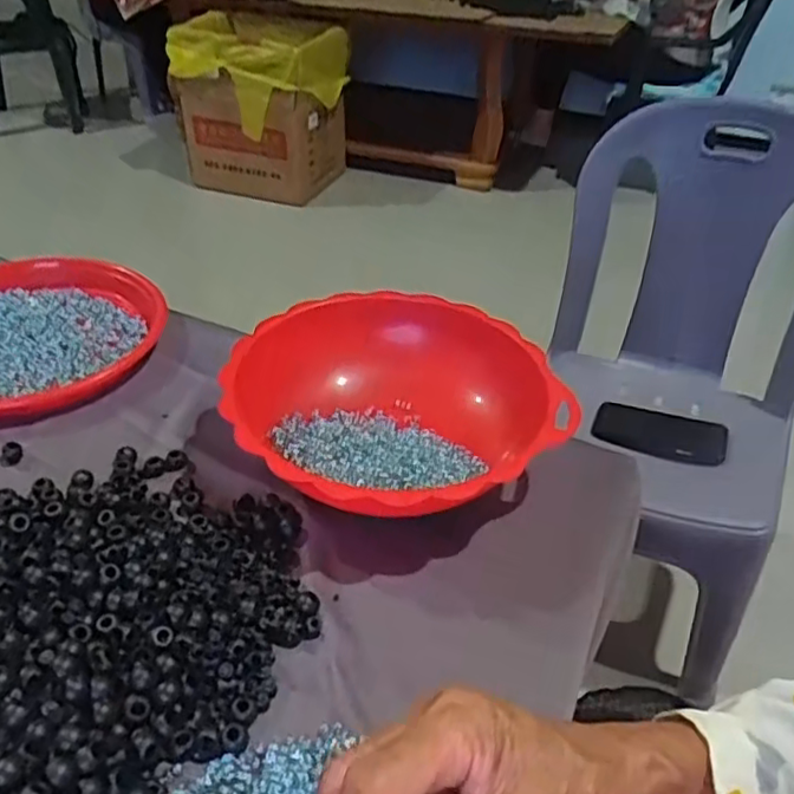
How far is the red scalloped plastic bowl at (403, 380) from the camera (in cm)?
55.4
